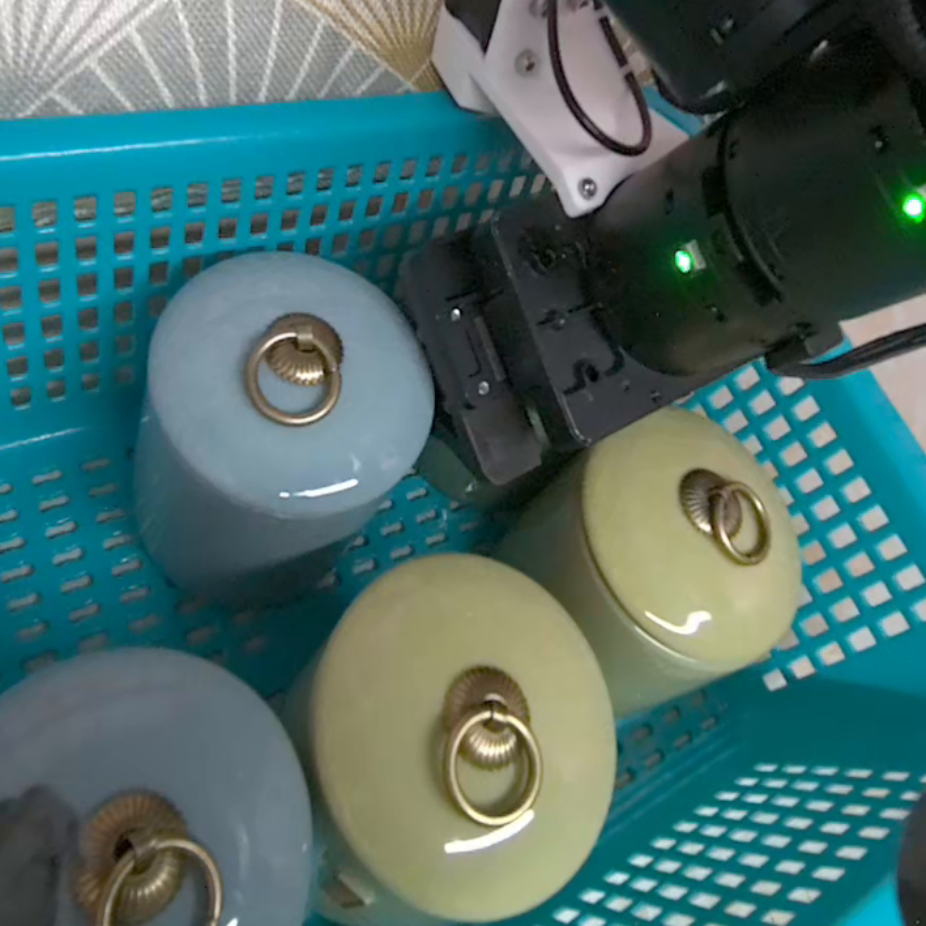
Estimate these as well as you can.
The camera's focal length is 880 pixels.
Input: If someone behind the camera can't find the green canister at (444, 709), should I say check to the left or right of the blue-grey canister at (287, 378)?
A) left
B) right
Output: B
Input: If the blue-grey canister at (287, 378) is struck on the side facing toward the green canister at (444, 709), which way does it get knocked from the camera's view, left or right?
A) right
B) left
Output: B
